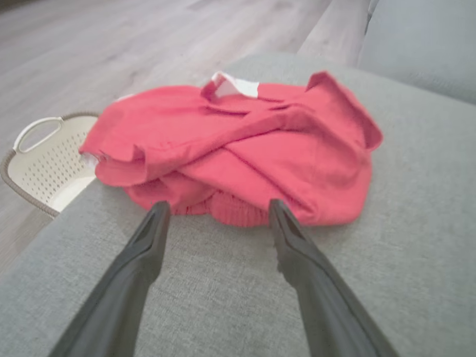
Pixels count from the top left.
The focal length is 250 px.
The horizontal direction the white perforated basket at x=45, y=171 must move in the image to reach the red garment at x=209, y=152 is right.
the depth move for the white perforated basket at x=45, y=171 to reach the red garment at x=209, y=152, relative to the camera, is closer
